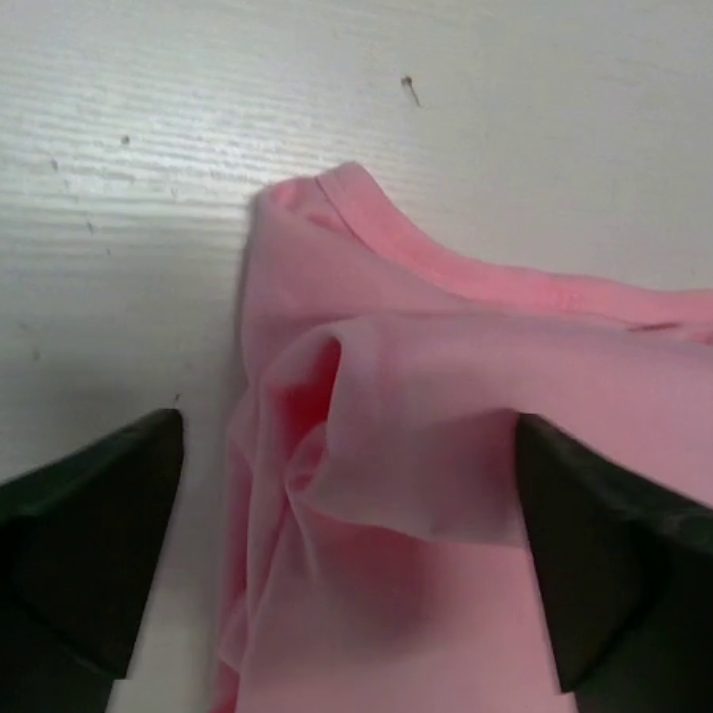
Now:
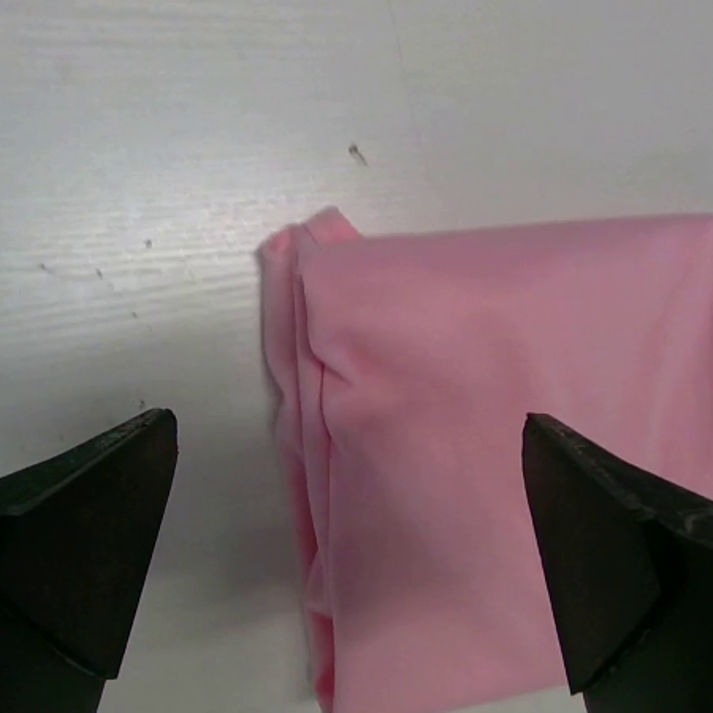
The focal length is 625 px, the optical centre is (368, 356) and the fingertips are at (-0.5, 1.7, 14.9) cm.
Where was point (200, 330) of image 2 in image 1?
[169, 265]
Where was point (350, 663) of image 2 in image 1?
[255, 708]
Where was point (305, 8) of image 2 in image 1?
out of view
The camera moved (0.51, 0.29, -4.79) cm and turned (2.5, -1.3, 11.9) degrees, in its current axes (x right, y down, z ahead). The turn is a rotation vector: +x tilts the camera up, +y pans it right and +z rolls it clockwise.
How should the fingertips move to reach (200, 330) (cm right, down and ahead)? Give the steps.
Match in image 1: (169, 265)
Lens distortion: small
Without the rotation = (169, 265) rotated by (-2.5, 1.3, -11.9) degrees = (174, 334)
Shift in x = 174 − 200 = -26 px
Pixels from centre = 174 − 368 = -194 px
Depth = (focal length × move right − pixels from centre × move ahead) / shift = (625 × 0.51 − (-194) × (-4.79)) / (-26) = (318.75 − 929.26) / (-26) = -610.51 / (-26) = 23.5 cm
Right of the camera = (x − centre x) × depth / focal length = (200 − 368) × 23.5 / 625 = -6.3 cm
Down from the camera = (y − centre y) × depth / focal length = (330 − 356) × 23.5 / 625 = -1.0 cm
From the fingertips = (right, down, depth) − fingertips = (-6.3, -1.0, 23.5) − (-0.5, 1.7, 14.9) = (-5.8, -2.7, 8.6) cm
Between the fingers? no
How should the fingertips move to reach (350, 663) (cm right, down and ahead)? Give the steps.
Match in image 1: (255, 708)
Lens distortion: small
Without the rotation = (255, 708) rotated by (-2.5, 1.3, -11.9) degrees = (346, 759)
Shift in y = 759 − 663 = 96 px
Pixels from centre = 759 − 356 = 403 px
Depth = (focal length × move down − pixels from centre × move ahead) / shift = (625 × 0.29 − 403 × (-4.79)) / 96 = (181.25 − (-1930.37)) / 96 = 2111.62 / 96 = 22.0 cm
Right of the camera = (x − centre x) × depth / focal length = (350 − 368) × 22.0 / 625 = -0.6 cm
Down from the camera = (y − centre y) × depth / focal length = (663 − 356) × 22.0 / 625 = 10.8 cm
From the fingertips = (right, down, depth) − fingertips = (-0.6, 10.8, 22.0) − (-0.5, 1.7, 14.9) = (-0.1, 9.1, 7.1) cm
Between the fingers? no
